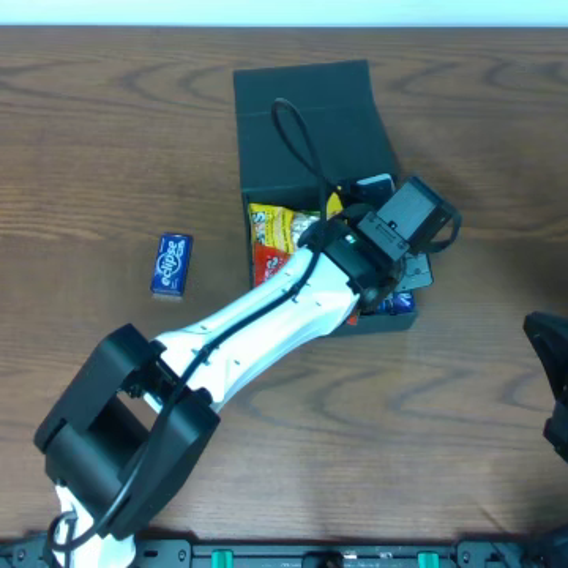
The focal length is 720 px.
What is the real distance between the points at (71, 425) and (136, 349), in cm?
7.0
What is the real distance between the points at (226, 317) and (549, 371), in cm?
23.6
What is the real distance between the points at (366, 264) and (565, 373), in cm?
17.6
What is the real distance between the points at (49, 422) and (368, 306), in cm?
26.6
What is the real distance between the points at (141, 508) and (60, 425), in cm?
8.0
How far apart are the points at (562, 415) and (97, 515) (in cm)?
32.0
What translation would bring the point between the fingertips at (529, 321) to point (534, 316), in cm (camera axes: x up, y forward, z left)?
0.4, -1.0, 0.0
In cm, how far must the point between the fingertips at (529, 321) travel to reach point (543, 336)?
1.6
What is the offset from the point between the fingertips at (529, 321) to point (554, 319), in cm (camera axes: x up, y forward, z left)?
0.2, -2.2, -1.1
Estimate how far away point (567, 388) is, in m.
0.50
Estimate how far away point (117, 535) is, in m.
0.47
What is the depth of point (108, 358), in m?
0.46
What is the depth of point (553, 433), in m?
0.48
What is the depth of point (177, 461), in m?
0.45
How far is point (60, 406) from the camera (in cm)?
47.9
